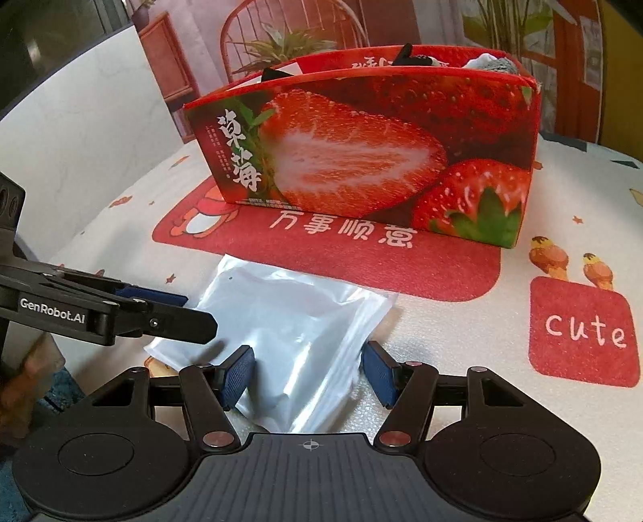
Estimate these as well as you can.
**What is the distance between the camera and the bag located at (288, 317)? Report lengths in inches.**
7.6 inches.

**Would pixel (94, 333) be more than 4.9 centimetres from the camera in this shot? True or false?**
True.

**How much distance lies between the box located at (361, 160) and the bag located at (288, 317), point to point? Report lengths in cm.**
12.6 centimetres.

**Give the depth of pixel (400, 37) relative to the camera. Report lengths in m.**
0.444 metres.

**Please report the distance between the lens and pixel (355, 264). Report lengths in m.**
0.226 metres.

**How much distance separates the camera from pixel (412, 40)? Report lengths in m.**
0.439 metres.

